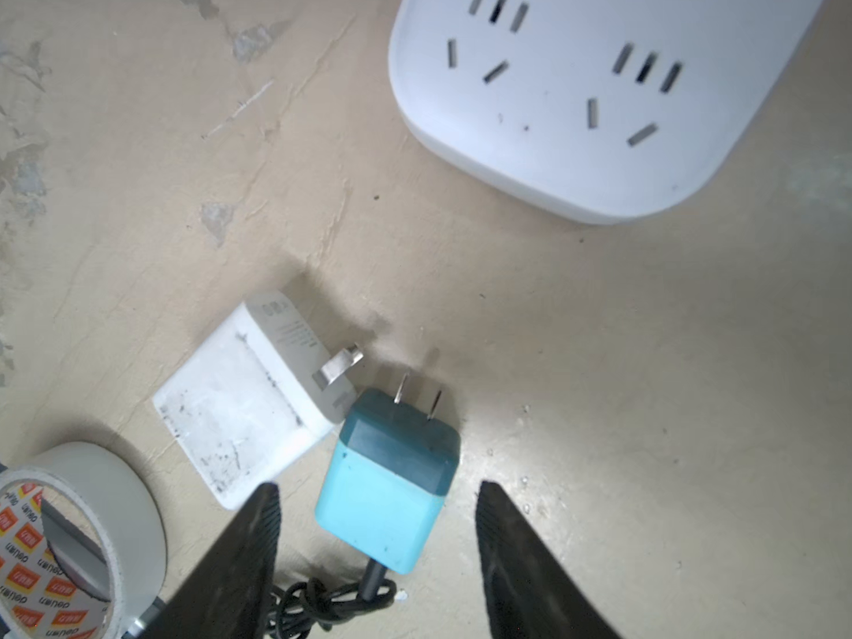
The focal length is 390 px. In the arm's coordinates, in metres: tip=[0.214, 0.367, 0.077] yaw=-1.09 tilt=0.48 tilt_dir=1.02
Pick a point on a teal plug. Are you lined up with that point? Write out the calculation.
Teal plug: pixel (394, 460)
Going straight down, the gripper lands at: (404, 443)
Gap right in the image ≈ -0.003 m
Gap up in the image ≈ -0.005 m
Image right, in the arm's axes = (cos(yaw), sin(yaw)) = (cos(-1.09), sin(-1.09)) = (0.462, -0.887)
Image up, in the arm's axes = (-sin(yaw), cos(yaw)) = (0.887, 0.462)
Move = gap right × image right + gap up × image up = -0.003 × (0.462, -0.887) + (-0.005) × (0.887, 0.462) = (-0.006, 0.000) m
Goal = tip + move = (0.214, 0.367) + (-0.006, 0.000) = (0.208, 0.367) m
Distance to move = √((-0.006)² + 0.000²) = 0.006 m
Lined up (within 0.02 m)? 0.006 < 0.02, so yes
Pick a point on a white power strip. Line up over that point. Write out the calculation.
White power strip: pixel (587, 68)
Going straight down, the gripper lands at: (404, 443)
Gap right in the image ≈ 0.051 m
Gap up in the image ≈ 0.105 m
Image right, in the arm's axes = (cos(yaw), sin(yaw)) = (cos(-1.09), sin(-1.09)) = (0.462, -0.887)
Image up, in the arm's axes = (-sin(yaw), cos(yaw)) = (0.887, 0.462)
Move = gap right × image right + gap up × image up = 0.051 × (0.462, -0.887) + 0.105 × (0.887, 0.462) = (0.117, 0.003) m
Goal = tip + move = (0.214, 0.367) + (0.117, 0.003) = (0.331, 0.370) m
Distance to move = √(0.117² + 0.003²) = 0.117 m
Lined up before the move (within 0.02 m)? 0.117 ≥ 0.02, so no
